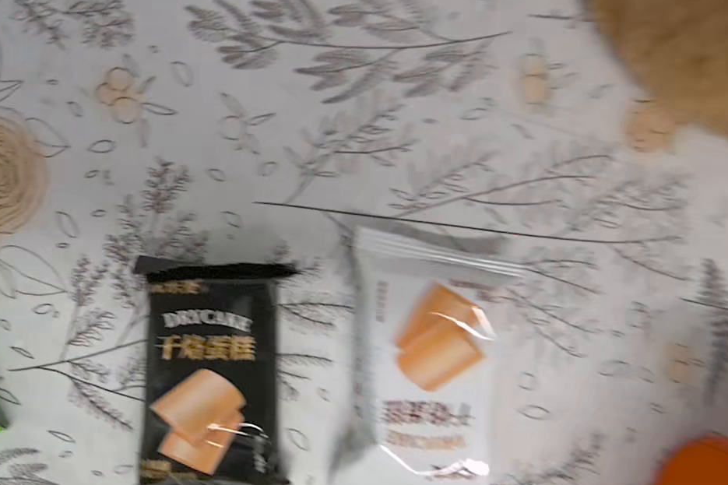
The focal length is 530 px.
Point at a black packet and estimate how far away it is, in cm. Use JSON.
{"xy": [205, 459], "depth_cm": 17.4}
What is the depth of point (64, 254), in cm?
18.4
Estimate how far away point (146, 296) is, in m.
0.170
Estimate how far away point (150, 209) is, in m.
0.184
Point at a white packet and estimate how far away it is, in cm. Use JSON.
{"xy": [434, 342], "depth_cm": 17.5}
